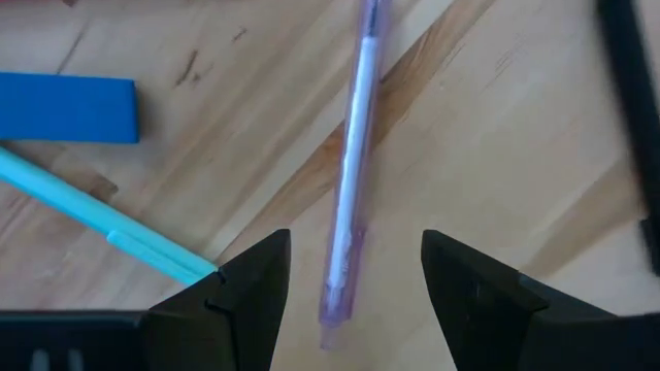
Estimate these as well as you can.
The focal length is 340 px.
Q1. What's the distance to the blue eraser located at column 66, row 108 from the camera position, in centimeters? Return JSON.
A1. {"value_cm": 11.0}

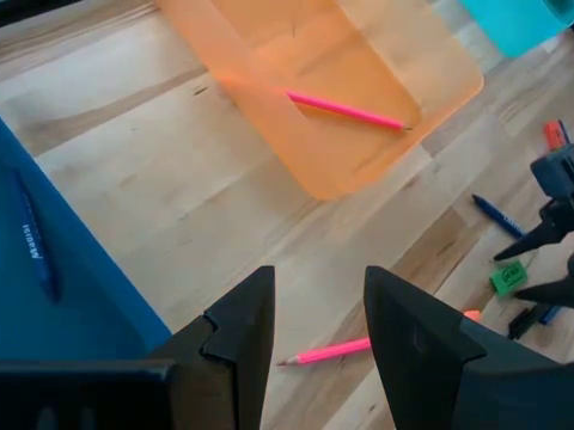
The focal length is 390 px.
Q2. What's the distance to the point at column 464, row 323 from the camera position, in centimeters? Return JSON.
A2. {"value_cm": 7.1}

